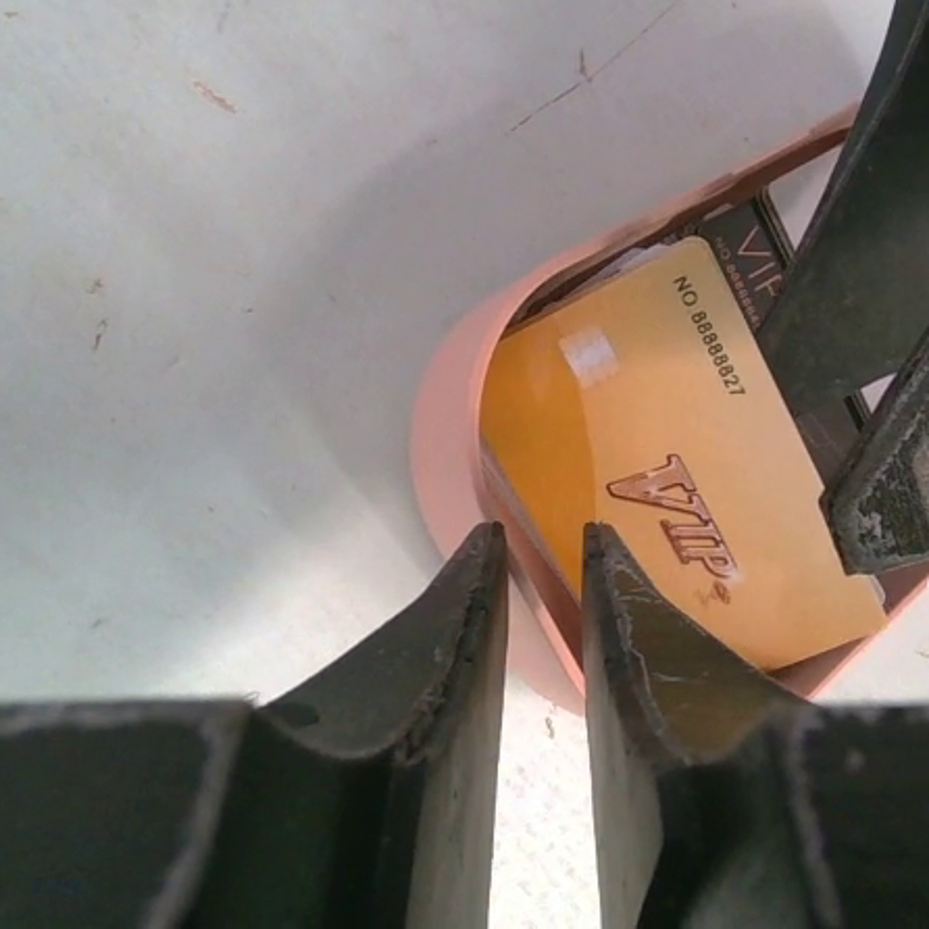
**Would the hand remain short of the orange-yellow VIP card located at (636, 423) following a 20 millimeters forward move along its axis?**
yes

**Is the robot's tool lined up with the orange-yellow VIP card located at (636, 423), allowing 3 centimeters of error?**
yes

